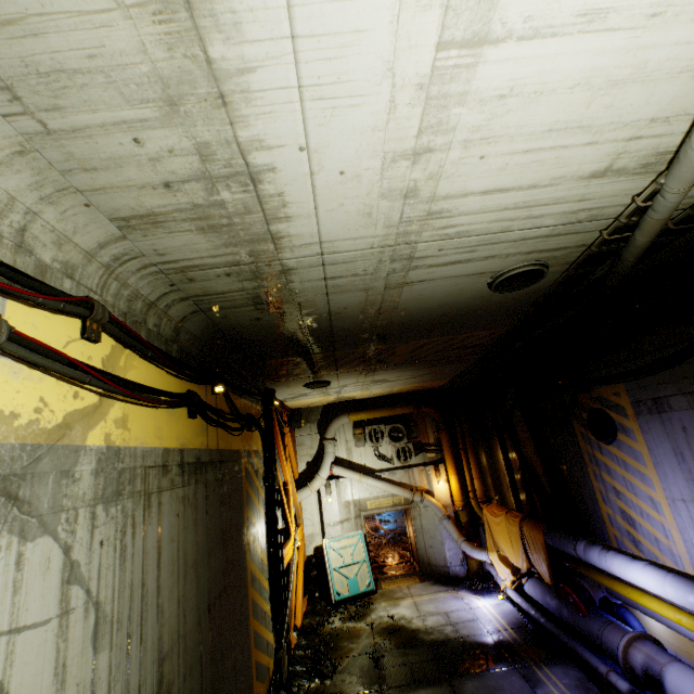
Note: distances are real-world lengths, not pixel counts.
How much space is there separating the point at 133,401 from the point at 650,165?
5554 millimetres

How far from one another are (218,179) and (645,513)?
9839 mm

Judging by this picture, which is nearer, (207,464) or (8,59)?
(8,59)

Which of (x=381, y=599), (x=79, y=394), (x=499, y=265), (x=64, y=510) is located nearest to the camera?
(x=64, y=510)

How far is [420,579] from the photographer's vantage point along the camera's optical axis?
43.4 ft

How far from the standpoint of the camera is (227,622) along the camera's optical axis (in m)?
5.20

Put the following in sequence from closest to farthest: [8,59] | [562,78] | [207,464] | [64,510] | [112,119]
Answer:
1. [8,59]
2. [112,119]
3. [562,78]
4. [64,510]
5. [207,464]

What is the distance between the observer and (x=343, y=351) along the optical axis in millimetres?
7754

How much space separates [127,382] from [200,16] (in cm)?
300

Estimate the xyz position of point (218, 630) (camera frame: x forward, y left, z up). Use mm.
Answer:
(4875, 1805, -3984)

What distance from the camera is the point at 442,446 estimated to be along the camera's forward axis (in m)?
14.4

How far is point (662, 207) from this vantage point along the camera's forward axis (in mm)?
3498

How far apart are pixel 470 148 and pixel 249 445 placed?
22.9 ft

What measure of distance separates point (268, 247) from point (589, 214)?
357 cm

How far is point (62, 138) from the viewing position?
220 cm

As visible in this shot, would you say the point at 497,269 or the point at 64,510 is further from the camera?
the point at 497,269

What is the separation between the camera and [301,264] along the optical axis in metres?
4.02

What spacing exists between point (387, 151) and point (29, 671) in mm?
4223

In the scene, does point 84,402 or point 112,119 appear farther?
point 84,402

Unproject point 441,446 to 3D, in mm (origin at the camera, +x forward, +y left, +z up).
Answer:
(14797, -4046, -4231)

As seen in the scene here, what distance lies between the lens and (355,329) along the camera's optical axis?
21.1 feet

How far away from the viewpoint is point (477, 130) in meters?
2.60

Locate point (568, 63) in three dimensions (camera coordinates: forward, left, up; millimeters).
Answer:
(2203, -1408, 1800)
